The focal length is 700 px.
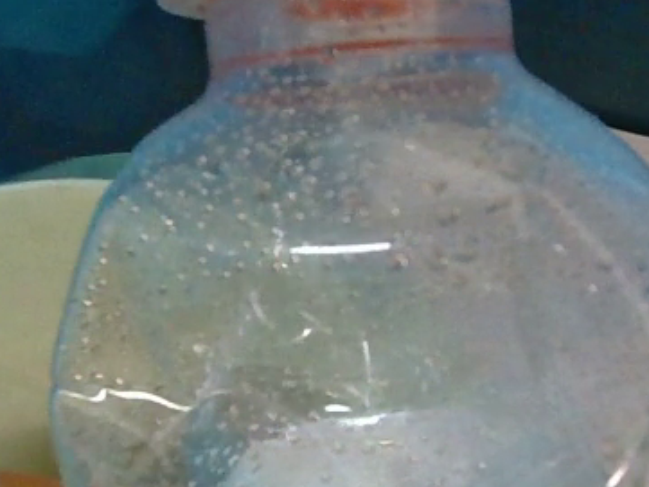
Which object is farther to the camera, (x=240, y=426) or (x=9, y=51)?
(x=9, y=51)

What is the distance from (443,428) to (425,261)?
0.01 m

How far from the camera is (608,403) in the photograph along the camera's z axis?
0.06 metres

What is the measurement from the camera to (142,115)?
0.47m

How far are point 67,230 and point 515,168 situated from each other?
0.817ft

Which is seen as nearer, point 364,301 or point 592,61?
point 364,301

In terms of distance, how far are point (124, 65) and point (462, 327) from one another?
42.4 centimetres

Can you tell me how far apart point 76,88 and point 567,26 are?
394 mm

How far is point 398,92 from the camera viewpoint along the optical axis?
6.8cm

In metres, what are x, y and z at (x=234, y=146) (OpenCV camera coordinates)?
(-0.008, -0.009, 0.069)

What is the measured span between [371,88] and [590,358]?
0.03 metres

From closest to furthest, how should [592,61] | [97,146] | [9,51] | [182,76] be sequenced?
[9,51] → [97,146] → [182,76] → [592,61]

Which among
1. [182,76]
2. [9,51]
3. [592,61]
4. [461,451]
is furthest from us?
[592,61]

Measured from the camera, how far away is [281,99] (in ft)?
0.23

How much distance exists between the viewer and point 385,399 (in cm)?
5.7

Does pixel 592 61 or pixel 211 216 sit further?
pixel 592 61

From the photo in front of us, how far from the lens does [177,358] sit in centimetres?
6.3

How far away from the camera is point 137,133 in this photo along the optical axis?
470 mm

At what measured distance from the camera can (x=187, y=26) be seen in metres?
0.49

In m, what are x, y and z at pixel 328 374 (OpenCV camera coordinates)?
(0.000, 0.011, 0.058)

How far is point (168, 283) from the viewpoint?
66 mm

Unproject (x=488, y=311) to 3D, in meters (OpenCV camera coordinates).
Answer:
(0.014, 0.006, 0.059)
